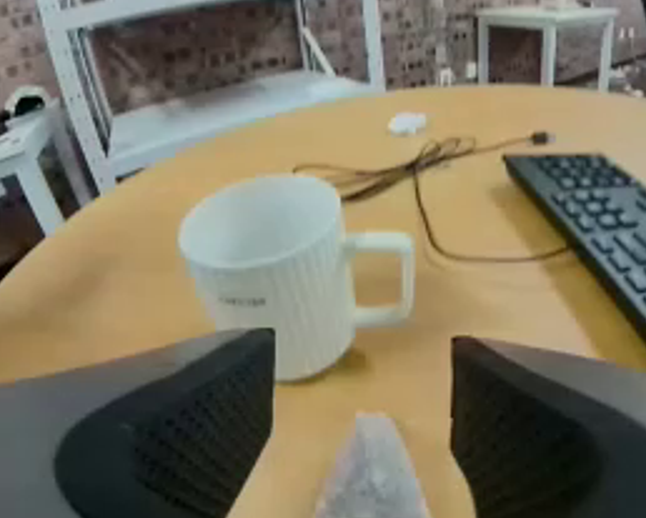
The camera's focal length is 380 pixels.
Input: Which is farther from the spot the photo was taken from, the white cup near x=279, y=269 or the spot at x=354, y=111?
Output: the spot at x=354, y=111
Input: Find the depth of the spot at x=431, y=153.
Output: ~426 millimeters
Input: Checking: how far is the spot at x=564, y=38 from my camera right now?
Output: ~2167 millimeters
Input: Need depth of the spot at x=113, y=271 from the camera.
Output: ~348 millimeters
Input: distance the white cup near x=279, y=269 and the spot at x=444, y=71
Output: ~2185 millimeters
